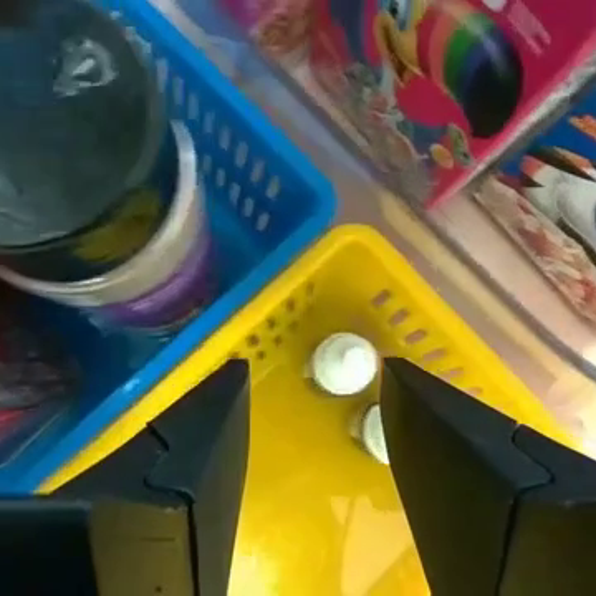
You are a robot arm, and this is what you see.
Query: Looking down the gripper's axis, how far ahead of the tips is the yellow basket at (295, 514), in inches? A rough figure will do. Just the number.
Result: 2
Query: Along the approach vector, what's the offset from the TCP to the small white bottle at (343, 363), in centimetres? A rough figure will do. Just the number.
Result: 3
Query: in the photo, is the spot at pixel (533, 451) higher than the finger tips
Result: no
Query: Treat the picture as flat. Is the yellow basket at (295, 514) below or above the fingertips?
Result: below
